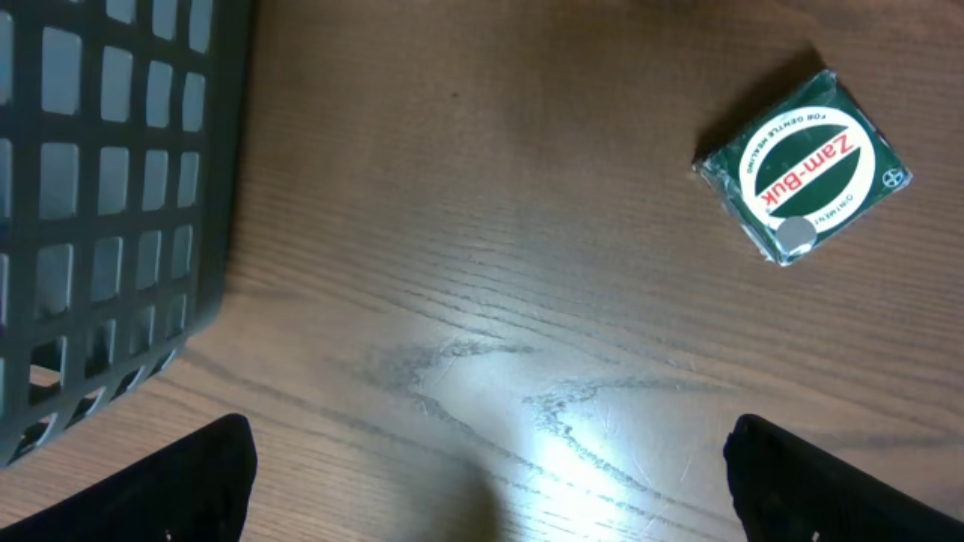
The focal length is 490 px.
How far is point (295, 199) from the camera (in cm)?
28.5
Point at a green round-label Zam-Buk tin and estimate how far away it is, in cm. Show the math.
Pixel: (808, 167)
Opposite edges: (763, 115), (844, 226)
Size in the image = sqrt((844 - 763)^2 + (226 - 115)^2) = 137 px
Real size ≈ 6.1 cm
Distance from the camera = focal length * real size / size in the image = 490 * 6.1 / 137 = 21.8 cm
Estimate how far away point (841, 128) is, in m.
0.209
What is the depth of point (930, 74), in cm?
22.1
